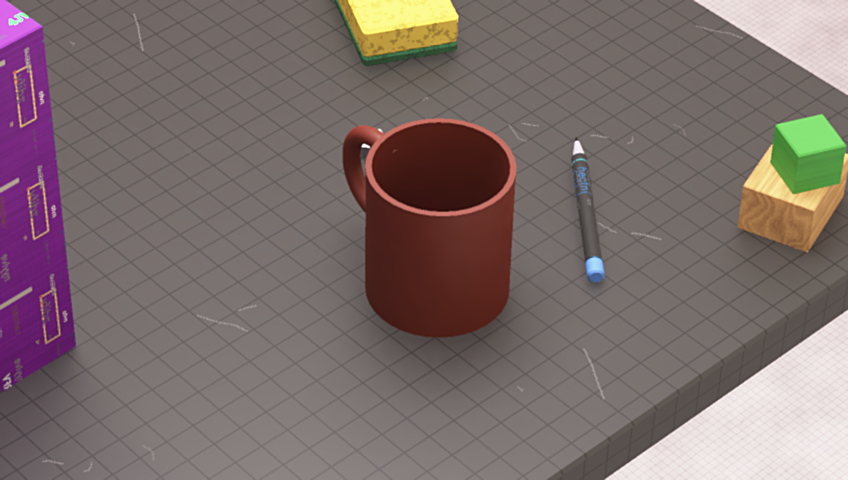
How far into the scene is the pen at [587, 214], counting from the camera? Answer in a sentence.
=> From the viewpoint of this photo, the pen at [587, 214] is 134 cm away.
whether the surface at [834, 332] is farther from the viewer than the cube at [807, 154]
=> yes
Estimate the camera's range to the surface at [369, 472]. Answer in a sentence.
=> The scene depth at the surface at [369, 472] is 121 cm.
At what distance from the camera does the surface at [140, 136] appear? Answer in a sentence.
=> Along the camera's viewing axis, the surface at [140, 136] is 140 cm out.
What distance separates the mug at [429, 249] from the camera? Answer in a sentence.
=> The camera is separated from the mug at [429, 249] by 124 cm.
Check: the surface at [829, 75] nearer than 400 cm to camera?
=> yes
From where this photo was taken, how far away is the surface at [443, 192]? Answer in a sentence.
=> The camera is separated from the surface at [443, 192] by 131 cm.
